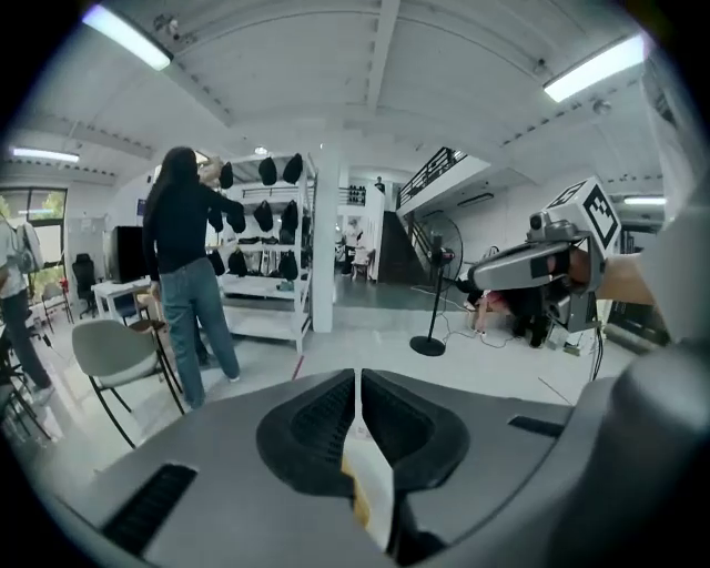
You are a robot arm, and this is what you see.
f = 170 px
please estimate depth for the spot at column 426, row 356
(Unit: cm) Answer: I'd estimate 168.8 cm.
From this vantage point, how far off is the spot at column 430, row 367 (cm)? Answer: Depth: 150.5 cm.
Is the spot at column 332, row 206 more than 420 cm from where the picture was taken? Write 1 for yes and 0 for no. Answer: 0
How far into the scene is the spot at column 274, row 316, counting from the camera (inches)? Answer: About 76.0 in.
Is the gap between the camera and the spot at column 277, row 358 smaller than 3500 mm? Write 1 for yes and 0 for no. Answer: 1
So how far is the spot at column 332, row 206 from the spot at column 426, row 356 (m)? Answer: Roughly 1.999 m in a straight line.
